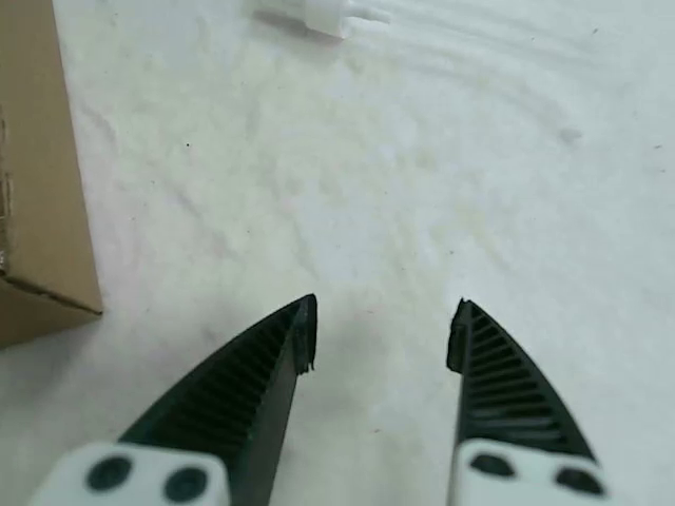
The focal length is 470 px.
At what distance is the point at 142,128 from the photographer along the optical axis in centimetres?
23.1

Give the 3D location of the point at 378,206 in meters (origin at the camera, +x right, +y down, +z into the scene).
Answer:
(0.015, -0.022, 0.219)

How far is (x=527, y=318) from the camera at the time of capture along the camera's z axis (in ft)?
0.666

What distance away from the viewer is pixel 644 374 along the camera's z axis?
7.69 inches

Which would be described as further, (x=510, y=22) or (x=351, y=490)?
(x=510, y=22)

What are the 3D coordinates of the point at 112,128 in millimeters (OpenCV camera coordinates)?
(-113, -61, 231)

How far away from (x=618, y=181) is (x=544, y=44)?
0.086 meters

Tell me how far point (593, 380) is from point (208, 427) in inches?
6.54

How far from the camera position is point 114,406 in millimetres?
183

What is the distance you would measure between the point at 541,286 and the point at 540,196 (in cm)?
4.4

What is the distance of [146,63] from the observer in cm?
24.5

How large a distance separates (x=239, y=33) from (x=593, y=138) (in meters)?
0.188

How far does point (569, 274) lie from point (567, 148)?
0.066 m

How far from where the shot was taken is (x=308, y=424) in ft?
0.608

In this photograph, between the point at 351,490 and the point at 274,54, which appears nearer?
the point at 351,490

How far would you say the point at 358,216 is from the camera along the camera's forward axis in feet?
0.711

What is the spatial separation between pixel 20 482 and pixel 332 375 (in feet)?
0.392

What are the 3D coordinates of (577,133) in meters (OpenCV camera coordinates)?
(0.115, -0.059, 0.237)

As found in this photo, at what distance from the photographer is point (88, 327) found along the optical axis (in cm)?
19.5

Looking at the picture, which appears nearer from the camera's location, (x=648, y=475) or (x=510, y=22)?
(x=648, y=475)

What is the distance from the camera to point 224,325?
0.647 ft
